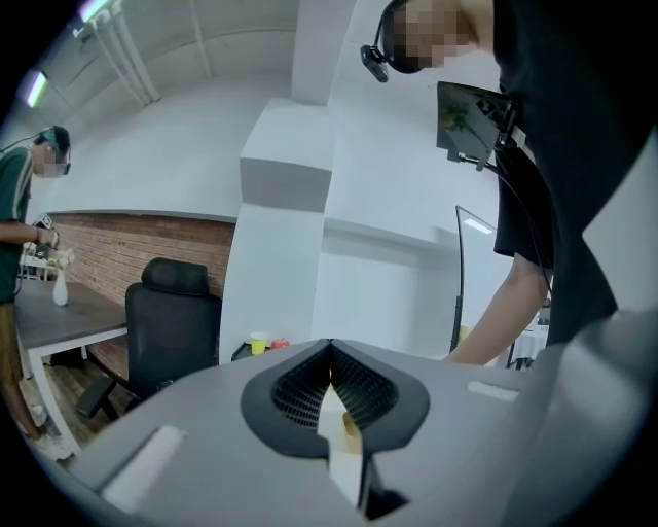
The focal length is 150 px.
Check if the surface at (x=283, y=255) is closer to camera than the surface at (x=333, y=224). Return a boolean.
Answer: true
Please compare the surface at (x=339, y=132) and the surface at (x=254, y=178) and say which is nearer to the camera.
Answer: the surface at (x=254, y=178)
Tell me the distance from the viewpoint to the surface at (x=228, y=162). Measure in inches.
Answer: about 28.7in
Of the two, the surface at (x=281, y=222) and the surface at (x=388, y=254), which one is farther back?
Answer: the surface at (x=388, y=254)
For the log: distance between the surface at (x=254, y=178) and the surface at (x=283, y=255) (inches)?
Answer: about 14.6in
